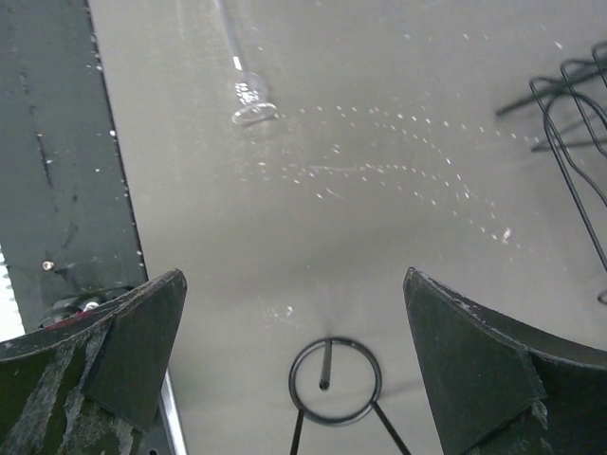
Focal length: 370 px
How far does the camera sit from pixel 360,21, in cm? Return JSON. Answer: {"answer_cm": 29.9}
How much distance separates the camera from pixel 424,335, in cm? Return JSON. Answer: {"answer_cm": 12.7}
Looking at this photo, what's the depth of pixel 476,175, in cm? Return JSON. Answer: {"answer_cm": 31.2}
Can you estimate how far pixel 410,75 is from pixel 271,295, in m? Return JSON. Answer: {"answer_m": 0.217}
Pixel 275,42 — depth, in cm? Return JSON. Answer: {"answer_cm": 30.1}
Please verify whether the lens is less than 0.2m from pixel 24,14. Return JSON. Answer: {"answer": false}
